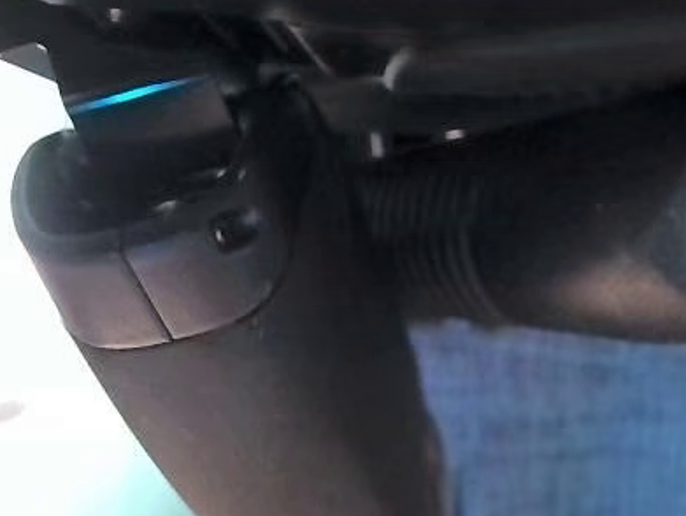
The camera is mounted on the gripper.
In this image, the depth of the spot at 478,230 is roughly 7.4 cm.
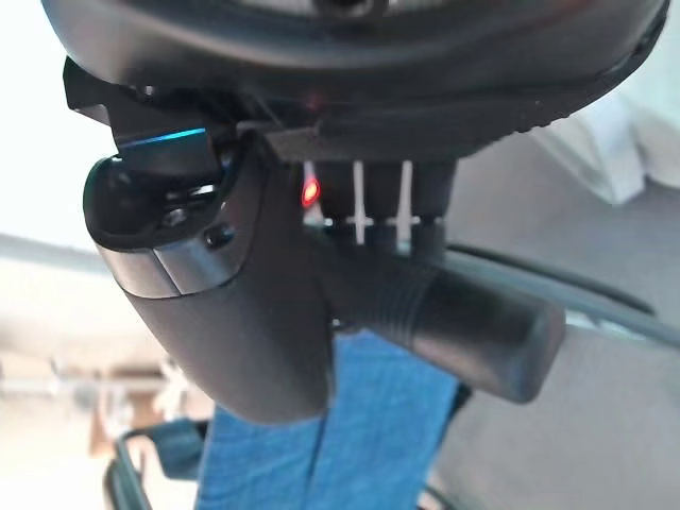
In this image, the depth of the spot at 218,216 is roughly 5.1 cm.
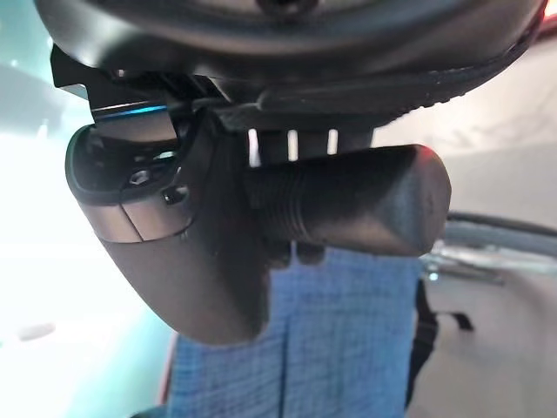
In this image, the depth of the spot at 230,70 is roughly 5.0 cm.
